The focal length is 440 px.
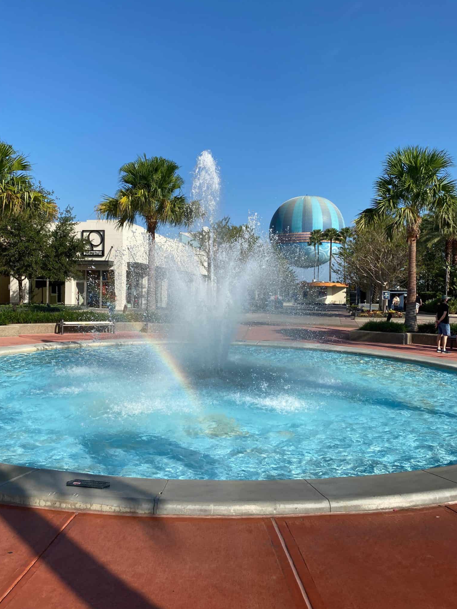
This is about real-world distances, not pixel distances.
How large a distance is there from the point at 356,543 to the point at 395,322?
16.3 m

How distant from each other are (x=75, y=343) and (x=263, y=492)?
478 inches

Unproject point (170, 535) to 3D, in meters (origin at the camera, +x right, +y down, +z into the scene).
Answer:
(-0.41, 1.63, 3.13)

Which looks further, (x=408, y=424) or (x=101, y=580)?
(x=408, y=424)

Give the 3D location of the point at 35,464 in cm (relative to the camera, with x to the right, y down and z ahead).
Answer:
(-221, 183, 506)

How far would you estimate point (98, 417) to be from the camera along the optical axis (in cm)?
688

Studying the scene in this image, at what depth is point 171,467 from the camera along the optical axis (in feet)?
16.7

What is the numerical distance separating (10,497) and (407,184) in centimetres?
1699

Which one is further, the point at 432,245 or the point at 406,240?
the point at 432,245

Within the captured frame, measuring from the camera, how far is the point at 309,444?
19.4 ft

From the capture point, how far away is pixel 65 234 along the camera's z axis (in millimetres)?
27142

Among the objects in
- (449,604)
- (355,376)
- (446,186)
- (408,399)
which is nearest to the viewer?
(449,604)

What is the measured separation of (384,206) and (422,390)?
1001 centimetres

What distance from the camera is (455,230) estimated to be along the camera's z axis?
1999 centimetres

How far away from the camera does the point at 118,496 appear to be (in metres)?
3.52

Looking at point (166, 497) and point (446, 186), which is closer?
point (166, 497)

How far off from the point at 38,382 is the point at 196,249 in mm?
23779

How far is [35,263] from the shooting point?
2442 centimetres

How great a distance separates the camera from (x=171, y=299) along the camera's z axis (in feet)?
48.8

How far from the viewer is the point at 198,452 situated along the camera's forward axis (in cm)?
556

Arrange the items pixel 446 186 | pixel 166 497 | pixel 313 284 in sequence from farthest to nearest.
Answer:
pixel 313 284, pixel 446 186, pixel 166 497

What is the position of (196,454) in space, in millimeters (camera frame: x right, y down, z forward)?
(-403, 1858, 5502)

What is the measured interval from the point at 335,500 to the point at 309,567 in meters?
0.85
